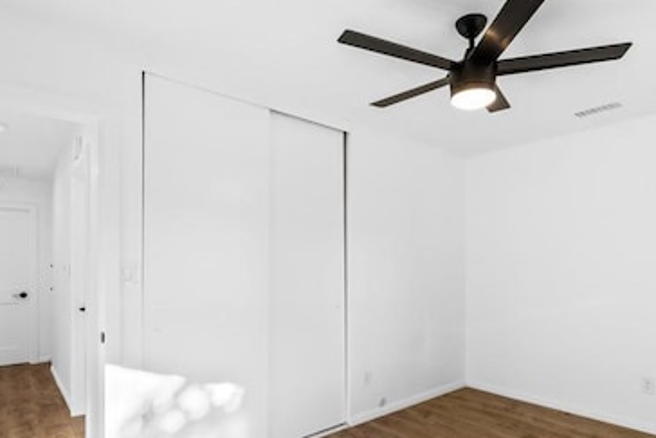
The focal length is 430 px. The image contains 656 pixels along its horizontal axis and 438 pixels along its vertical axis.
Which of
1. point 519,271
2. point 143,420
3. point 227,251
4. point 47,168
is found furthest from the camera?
point 47,168

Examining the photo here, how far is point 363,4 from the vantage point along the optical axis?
2130 millimetres

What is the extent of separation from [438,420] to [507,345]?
3.87ft

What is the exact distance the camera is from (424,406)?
3.82 m

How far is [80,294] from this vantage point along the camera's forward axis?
12.5 ft

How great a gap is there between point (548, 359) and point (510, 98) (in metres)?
2.40

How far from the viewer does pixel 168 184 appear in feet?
8.89

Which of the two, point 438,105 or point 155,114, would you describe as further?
point 438,105

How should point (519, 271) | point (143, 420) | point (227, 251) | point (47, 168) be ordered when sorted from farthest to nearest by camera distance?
1. point (47, 168)
2. point (519, 271)
3. point (227, 251)
4. point (143, 420)

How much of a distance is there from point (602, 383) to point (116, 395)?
368 cm

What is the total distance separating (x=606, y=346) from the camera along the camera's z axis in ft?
11.0

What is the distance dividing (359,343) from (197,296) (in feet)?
4.97

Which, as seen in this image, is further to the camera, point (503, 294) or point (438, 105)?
point (503, 294)

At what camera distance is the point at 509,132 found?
3857mm

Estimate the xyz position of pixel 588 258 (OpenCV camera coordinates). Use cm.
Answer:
(233, 37, 358)

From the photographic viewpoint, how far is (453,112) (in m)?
3.46

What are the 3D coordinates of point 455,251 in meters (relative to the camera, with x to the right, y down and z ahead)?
(1.41, 0.38, 4.54)

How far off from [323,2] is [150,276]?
1.73m

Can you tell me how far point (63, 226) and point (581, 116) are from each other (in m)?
5.14

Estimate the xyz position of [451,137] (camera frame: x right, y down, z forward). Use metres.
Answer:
(1.20, -0.73, 4.10)

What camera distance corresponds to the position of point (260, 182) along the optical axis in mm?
3101

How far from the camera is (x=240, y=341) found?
2.88 meters
